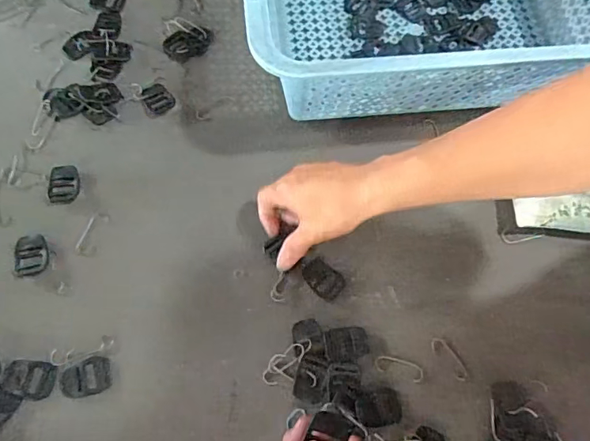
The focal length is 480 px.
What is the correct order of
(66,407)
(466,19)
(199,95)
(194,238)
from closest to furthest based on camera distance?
(66,407) < (194,238) < (199,95) < (466,19)

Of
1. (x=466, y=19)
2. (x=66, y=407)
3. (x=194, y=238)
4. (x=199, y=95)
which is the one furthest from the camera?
(x=466, y=19)

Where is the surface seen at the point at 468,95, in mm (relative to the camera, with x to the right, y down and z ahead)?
(176, -127, 484)

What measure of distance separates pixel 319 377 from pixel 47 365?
23.0cm

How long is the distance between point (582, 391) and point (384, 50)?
39.8 cm

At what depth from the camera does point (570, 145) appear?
29.6cm

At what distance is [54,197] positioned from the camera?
1.500 feet

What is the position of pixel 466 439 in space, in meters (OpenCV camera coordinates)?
(0.141, 0.180, 0.392)

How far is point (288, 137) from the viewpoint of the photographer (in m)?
0.50

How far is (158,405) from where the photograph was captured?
396 millimetres

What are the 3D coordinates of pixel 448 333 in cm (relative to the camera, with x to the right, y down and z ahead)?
(13.7, 10.2, 42.7)

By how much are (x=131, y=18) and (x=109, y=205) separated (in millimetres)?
228

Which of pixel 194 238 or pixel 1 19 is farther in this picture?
pixel 1 19

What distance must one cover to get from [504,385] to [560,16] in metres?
0.42

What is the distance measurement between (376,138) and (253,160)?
0.13m

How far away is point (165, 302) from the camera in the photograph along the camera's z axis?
0.43 m

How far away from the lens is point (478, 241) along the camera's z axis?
46.0cm

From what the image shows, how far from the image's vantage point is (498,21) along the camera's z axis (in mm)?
572

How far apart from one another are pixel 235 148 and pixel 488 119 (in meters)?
0.26

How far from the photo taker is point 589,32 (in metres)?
0.51

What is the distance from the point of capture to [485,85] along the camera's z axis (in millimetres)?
468

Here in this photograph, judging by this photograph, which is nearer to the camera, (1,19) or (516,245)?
(516,245)
